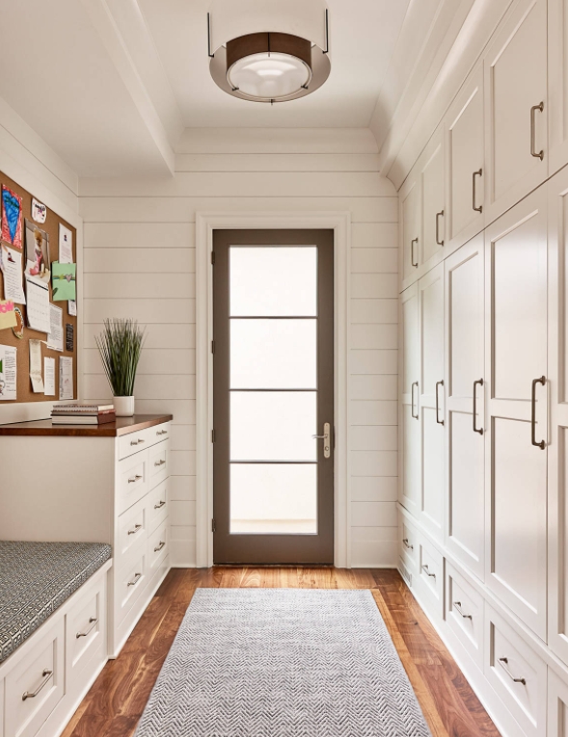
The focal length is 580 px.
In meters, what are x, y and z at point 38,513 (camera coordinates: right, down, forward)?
(-1.03, 0.61, 2.42)

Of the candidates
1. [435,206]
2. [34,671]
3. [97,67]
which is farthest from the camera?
[435,206]

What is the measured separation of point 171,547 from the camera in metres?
3.61

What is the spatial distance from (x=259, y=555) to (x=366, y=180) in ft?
8.08

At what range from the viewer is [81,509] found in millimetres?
2416

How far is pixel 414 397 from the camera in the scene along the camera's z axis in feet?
10.5

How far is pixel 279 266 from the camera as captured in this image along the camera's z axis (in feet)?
12.1

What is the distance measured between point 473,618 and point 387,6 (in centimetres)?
253

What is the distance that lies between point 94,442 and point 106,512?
295 millimetres

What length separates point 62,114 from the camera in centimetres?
276

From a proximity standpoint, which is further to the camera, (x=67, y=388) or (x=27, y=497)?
(x=67, y=388)

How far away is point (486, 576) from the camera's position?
207cm

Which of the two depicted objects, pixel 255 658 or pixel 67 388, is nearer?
pixel 255 658

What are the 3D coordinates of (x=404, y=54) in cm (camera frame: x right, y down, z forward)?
(56, -147, 269)

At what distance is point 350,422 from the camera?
11.9ft

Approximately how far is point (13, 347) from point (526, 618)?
2.38m

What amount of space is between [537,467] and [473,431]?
0.58 meters

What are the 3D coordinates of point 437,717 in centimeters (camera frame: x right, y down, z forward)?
(53, 120, 199)

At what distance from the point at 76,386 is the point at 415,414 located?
2026 millimetres

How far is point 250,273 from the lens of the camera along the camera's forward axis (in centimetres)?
367

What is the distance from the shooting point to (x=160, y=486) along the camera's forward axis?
3326 millimetres

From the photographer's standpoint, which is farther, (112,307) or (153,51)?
(112,307)

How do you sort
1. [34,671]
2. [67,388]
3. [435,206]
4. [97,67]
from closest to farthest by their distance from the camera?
[34,671] → [97,67] → [435,206] → [67,388]
